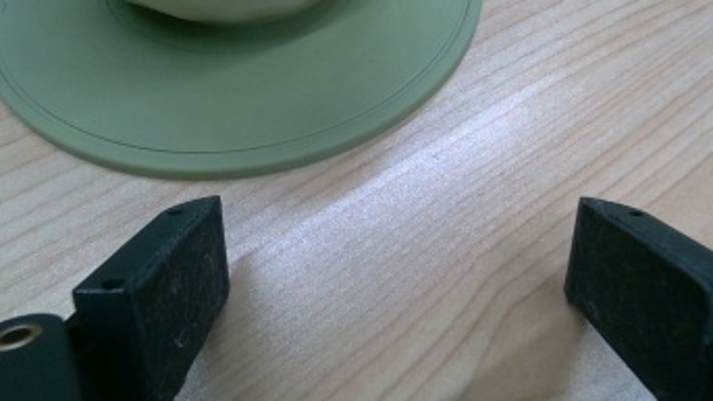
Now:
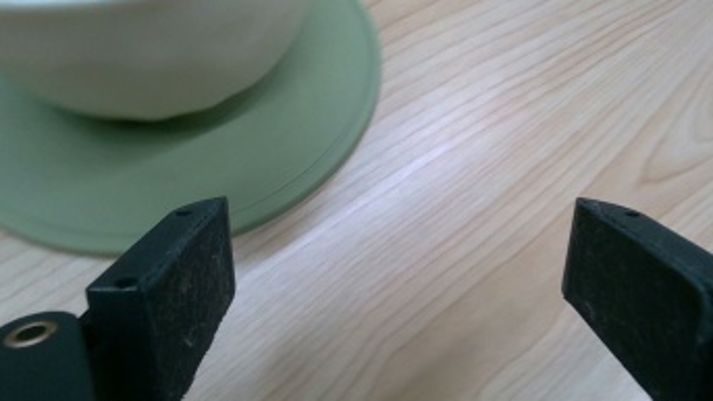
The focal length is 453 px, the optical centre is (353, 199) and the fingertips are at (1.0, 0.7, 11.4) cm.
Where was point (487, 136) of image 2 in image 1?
[611, 63]
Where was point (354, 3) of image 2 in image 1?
out of view
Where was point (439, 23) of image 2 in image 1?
out of view
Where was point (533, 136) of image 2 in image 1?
[669, 64]
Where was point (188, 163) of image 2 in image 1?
[261, 76]
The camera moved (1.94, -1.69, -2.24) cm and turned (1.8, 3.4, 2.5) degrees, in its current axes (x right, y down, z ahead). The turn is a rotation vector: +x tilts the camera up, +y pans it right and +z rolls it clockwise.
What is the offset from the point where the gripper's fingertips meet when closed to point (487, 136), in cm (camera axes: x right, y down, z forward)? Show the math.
In image 1: (611, 63)
Lens distortion: small
Without the rotation = (611, 63) rotated by (-1.8, -3.4, -2.5) degrees = (569, 72)
Parallax in x = 569 - 487 = 82 px
Pixels from centre = 569 - 353 = 216 px
Depth = (focal length × move right - pixels from centre × move ahead) / parallax = (453 × 1.94 - 216 × (-2.24)) / 82 = (878.82 - (-483.84)) / 82 = 1362.66 / 82 = 16.6 cm
Right of the camera = (x - centre x) × depth / focal length = (487 - 353) × 16.6 / 453 = 4.9 cm
Down from the camera = (y - centre y) × depth / focal length = (136 - 199) × 16.6 / 453 = -2.3 cm
From the fingertips = (right, down, depth) - fingertips = (4.9, -2.3, 16.6) - (1.0, 0.7, 11.4) = (3.9, -3.0, 5.2) cm
Between the fingers? no
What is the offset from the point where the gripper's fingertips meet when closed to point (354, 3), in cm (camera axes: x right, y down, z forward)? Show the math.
In image 1: out of view, so can't triangulate
Depth ≈ 18.7 cm
Right of the camera = (x - centre x) × depth / focal length = (354 - 353) × 18.7 / 453 = 0.0 cm
Down from the camera = (y - centre y) × depth / focal length = (3 - 199) × 18.7 / 453 = -8.1 cm
From the fingertips = (right, down, depth) - fingertips = (0.0, -8.1, 18.7) - (1.0, 0.7, 11.4) = (-1.0, -8.8, 7.3) cm
Between the fingers? no
